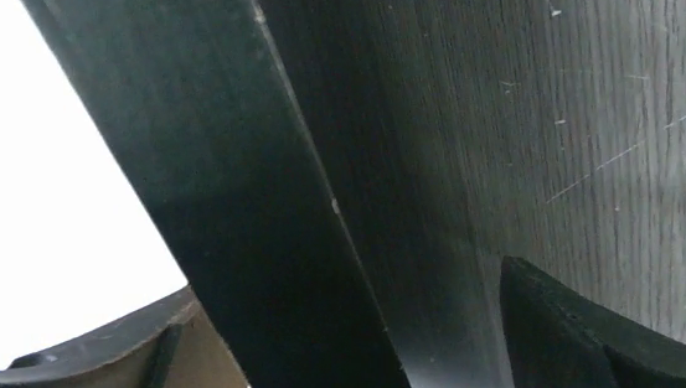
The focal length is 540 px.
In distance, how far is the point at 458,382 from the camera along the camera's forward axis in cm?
28.7

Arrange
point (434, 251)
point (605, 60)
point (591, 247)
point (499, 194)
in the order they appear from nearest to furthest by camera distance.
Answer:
point (605, 60)
point (591, 247)
point (499, 194)
point (434, 251)

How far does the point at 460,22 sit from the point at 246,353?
13.6 centimetres

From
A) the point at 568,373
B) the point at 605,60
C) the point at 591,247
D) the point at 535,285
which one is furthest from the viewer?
the point at 591,247

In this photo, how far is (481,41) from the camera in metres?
0.170

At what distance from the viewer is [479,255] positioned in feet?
0.728

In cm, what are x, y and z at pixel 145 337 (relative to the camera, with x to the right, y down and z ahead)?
(-3.1, 2.3, 8.7)

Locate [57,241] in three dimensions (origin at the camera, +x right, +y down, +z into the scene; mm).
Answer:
(-296, 49, 585)

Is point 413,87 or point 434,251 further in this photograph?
point 434,251

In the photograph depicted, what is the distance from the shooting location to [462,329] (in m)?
0.260

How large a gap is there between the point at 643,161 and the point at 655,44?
0.105 ft

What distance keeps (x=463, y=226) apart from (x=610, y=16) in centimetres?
11.0

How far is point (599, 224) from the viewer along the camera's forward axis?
16.0 cm

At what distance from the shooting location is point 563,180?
164mm

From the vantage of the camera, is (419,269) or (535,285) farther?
(419,269)

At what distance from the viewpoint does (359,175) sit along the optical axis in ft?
0.903

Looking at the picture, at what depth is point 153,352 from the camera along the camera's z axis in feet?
0.270

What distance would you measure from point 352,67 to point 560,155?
0.354 feet

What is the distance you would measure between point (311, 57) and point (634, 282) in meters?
0.174

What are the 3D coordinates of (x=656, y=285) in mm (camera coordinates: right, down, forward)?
(94, 27, 152)

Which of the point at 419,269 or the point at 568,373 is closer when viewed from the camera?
the point at 568,373

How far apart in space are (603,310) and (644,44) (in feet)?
0.236

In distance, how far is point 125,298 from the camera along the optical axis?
0.642m
